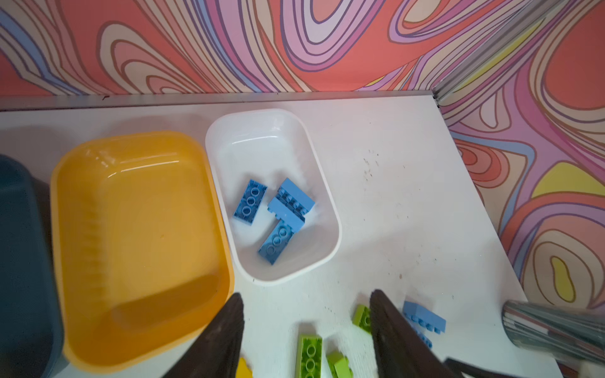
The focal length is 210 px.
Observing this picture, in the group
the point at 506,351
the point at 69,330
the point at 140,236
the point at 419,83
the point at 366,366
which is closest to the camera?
the point at 69,330

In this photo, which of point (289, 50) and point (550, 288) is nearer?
point (289, 50)

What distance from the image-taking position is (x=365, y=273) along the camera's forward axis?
1.266 feet

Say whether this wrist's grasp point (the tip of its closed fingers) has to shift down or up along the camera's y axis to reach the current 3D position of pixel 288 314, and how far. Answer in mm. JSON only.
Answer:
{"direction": "down", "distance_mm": 136}

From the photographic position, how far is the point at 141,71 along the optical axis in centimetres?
34.8

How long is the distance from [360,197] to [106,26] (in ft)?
1.530

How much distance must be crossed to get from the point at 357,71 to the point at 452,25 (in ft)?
0.688

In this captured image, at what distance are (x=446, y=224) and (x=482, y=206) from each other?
0.141m

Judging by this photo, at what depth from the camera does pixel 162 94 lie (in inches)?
15.48

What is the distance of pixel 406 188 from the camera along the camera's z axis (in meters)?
0.479

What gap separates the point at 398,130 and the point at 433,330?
1.300ft

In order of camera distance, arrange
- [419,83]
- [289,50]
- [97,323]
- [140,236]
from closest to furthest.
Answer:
[97,323]
[140,236]
[289,50]
[419,83]

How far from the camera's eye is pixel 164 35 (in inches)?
12.32

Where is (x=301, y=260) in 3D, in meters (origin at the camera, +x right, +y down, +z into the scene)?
(-0.005, 0.116, 0.349)

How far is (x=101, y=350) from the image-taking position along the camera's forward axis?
22.3 centimetres

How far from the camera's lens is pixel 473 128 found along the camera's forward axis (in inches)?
23.43

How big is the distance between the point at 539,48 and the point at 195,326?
0.796 meters

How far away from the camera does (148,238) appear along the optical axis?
30.0 centimetres

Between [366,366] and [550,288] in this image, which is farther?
[550,288]

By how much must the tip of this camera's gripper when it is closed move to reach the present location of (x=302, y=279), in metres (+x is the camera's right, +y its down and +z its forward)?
(-0.003, 0.094, 0.255)

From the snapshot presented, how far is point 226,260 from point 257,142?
0.206 meters

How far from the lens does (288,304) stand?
33.2 cm

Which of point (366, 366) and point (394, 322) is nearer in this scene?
point (394, 322)

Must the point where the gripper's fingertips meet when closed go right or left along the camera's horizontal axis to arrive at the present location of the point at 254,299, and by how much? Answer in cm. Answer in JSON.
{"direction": "left", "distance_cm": 7.4}

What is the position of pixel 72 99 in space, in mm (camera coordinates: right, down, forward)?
(-379, -130, 345)

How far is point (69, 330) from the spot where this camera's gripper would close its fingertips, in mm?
270

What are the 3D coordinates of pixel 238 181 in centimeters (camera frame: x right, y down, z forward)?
(-11.3, -0.6, 36.2)
